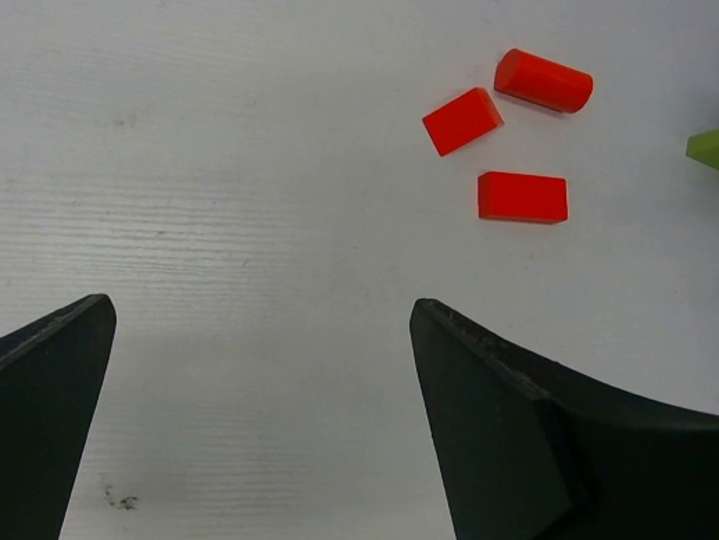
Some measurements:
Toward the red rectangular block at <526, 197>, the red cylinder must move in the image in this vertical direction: down.
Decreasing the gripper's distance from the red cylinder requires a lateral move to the right.
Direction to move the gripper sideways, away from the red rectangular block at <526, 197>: left.
